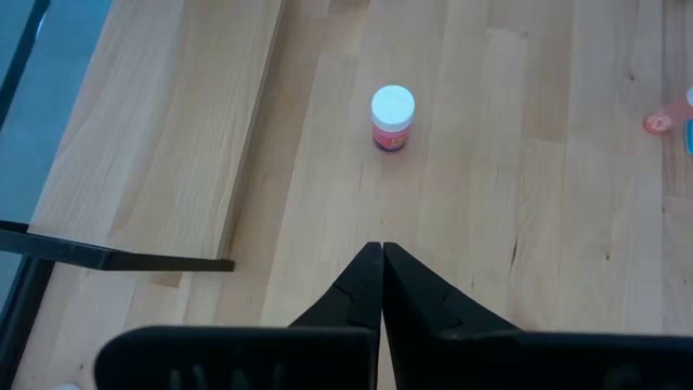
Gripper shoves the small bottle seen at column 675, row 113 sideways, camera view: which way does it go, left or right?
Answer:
Right
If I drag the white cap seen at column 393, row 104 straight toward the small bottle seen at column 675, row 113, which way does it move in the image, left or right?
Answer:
Right
